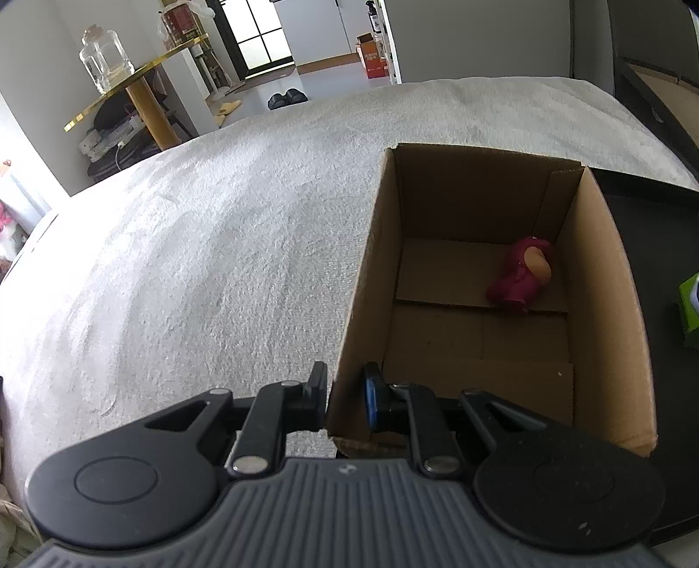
Please report the distance between the lens and the spot at pixel (164, 69). (Unit: centimetres) No need to be exact. Say it as you would aloud. -> One hundred five centimetres
What distance separates the spot at pixel (525, 141) from the camera (centimetres)? No need to be exact. Say it as you would aloud. -> Thirty-four centimetres
what's the real distance the spot at pixel (308, 107) to the spot at pixel (164, 69)
(Unit: centimetres) No need to be exact. Say it as you would aloud. -> One hundred ten centimetres
